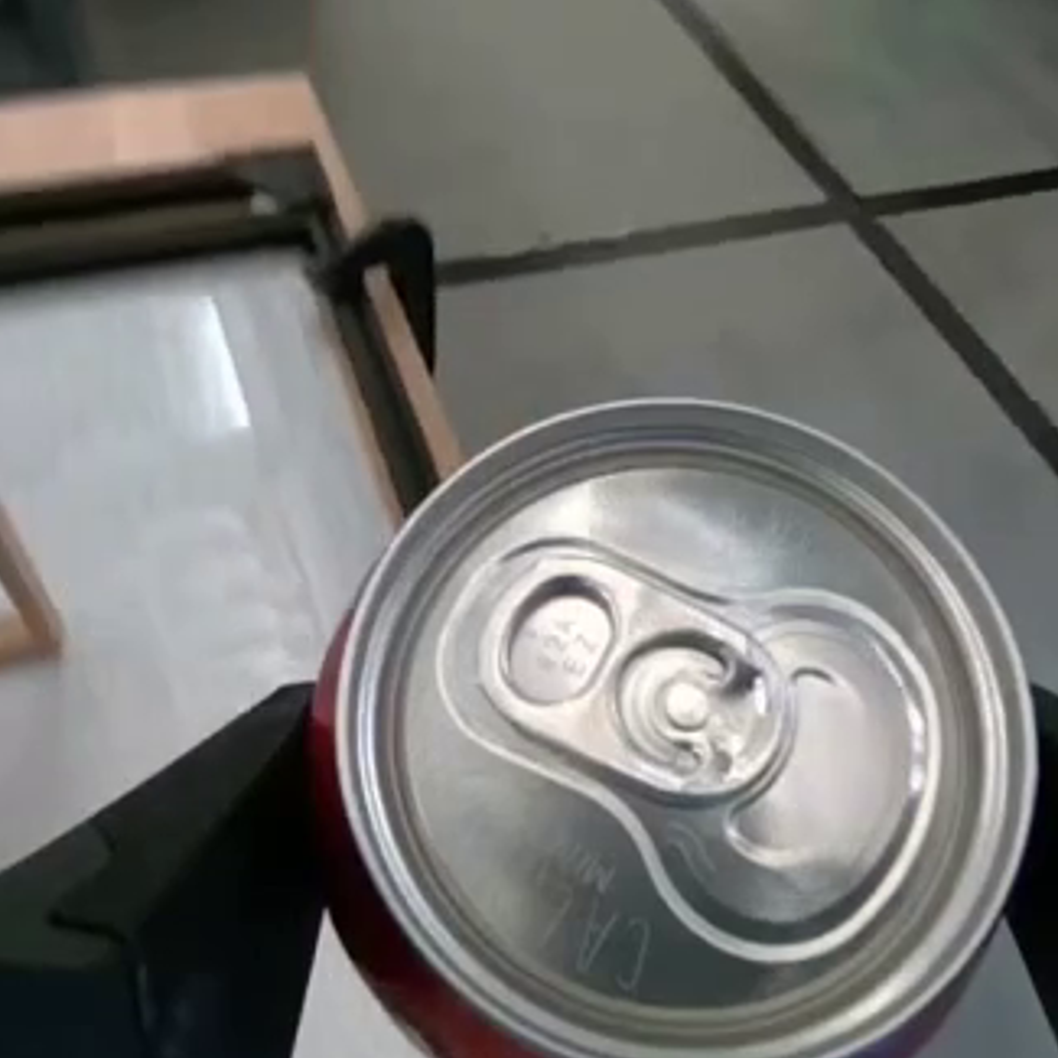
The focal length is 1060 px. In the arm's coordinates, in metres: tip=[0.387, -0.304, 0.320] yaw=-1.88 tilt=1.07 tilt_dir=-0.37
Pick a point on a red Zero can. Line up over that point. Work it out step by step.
Red Zero can: at (675, 730)
Going straight down, the gripper lands at: (663, 749)
Offset right in the image ≈ -0.004 m
Offset up in the image ≈ -0.011 m
Image right, in the arm's axes = (cos(yaw), sin(yaw)) = (cos(-1.88), sin(-1.88)) = (-0.304, -0.953)
Image up, in the arm's axes = (-sin(yaw), cos(yaw)) = (0.953, -0.304)
Move = offset right × image right + offset up × image up = -0.004 × (-0.304, -0.953) + (-0.011) × (0.953, -0.304) = (-0.009, 0.007) m
Target = tip + move = (0.387, -0.304) + (-0.009, 0.007) = (0.378, -0.297) m
Distance to move = √((-0.009)² + 0.007²) = 0.011 m
Lined up already (within 0.02 m)? 0.011 < 0.02, so yes
